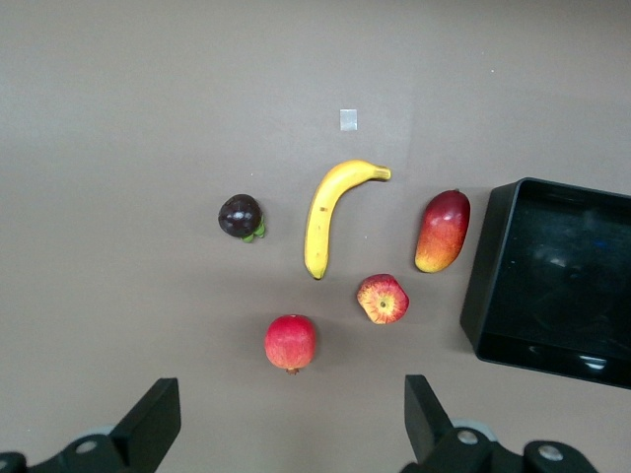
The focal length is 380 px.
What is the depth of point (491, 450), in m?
0.10
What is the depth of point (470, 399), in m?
0.60
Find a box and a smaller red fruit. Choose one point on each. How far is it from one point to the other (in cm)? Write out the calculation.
Box: pixel (546, 307), depth ≈ 57.9 cm
Smaller red fruit: pixel (290, 337), depth ≈ 53.7 cm
Gap across the image ≈ 38.9 cm
Depth gap = 57.9 − 53.7 = 4.2 cm
Total distance = √(gap across the image² + depth gap²) = √(38.9² + 4.2²) = 39.1 cm
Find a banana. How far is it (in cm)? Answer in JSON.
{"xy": [351, 172], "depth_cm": 53.4}
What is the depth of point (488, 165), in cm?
55.7
